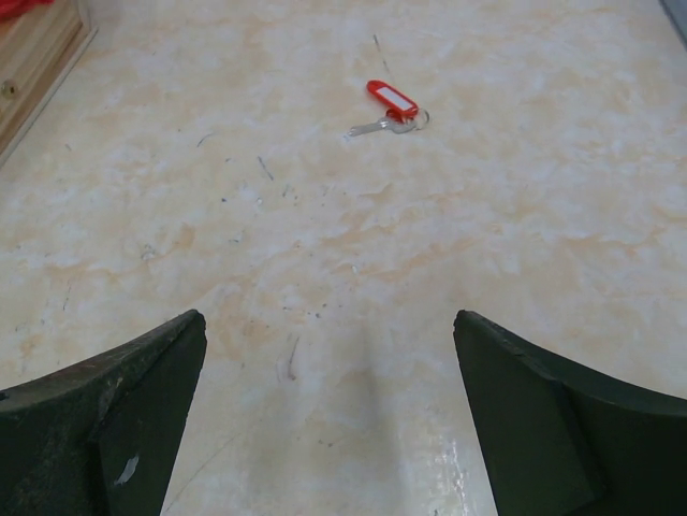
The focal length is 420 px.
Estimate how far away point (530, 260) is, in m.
0.284
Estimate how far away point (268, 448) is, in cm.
23.4
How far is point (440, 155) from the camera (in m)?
0.319
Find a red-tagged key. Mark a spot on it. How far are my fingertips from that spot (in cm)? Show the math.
Where the fingertips would meet: pixel (332, 318), depth ≈ 14.9 cm
Red-tagged key: pixel (404, 108), depth ≈ 32.9 cm
Ahead = object depth - fingertip depth = 32.9 - 14.9 = 18.0 cm
Right of the fingertips ≈ 5.1 cm
Down from the fingertips ≈ -14.0 cm
Total distance = sqrt(ahead^2 + right^2 + down^2) = sqrt(18.0^2 + 5.1^2 + (-14.0)^2) = 23.4 cm
